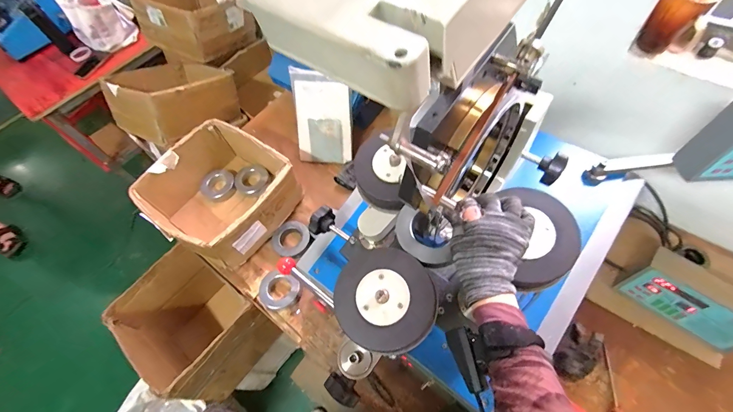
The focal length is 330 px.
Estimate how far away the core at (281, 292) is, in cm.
86.7
